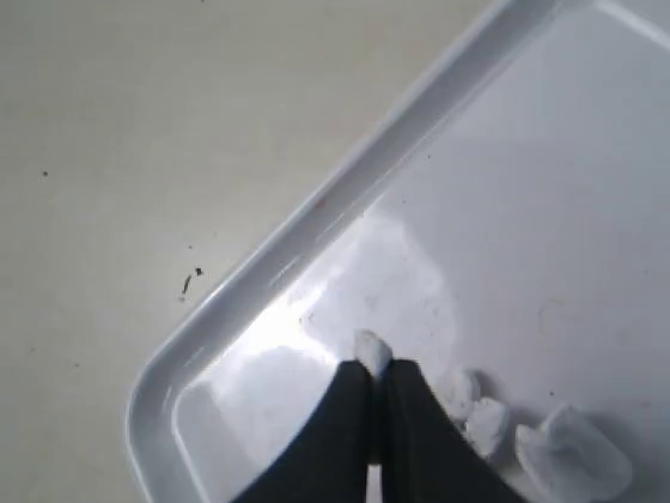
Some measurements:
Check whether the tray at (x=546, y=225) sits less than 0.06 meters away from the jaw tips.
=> no
